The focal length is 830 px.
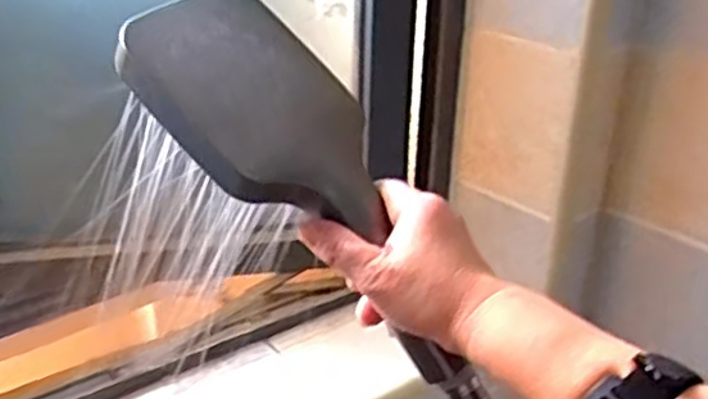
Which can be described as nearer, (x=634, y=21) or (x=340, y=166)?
(x=340, y=166)

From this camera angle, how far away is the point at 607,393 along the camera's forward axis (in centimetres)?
36.9

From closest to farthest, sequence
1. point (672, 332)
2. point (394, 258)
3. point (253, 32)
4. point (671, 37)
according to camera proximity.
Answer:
point (394, 258) < point (253, 32) < point (671, 37) < point (672, 332)

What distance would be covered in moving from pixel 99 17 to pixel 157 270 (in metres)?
0.226

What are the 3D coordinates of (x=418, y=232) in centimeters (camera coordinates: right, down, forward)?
(3.3, 1.7, 43.1)

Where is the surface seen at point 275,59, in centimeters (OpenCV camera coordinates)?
(-4.6, -8.0, 47.5)

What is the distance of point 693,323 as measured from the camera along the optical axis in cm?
75.6

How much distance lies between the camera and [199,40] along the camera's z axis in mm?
463

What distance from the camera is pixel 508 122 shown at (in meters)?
0.761

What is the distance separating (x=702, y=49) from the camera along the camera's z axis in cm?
66.6

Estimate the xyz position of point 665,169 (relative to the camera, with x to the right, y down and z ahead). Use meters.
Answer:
(0.261, -0.024, 0.724)

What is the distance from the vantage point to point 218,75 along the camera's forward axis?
1.487 ft

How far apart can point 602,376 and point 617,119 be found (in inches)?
16.27

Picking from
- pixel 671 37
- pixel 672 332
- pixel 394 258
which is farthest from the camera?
pixel 672 332

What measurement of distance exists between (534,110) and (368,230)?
12.94 inches

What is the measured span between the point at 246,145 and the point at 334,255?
7.5 centimetres

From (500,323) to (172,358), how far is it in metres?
0.365

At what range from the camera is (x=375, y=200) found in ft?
1.501

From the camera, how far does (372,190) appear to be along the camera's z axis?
45.8 cm

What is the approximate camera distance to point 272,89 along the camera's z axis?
460 millimetres

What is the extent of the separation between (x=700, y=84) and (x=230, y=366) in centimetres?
44.2

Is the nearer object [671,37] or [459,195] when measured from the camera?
[671,37]

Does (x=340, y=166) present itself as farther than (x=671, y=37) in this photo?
No
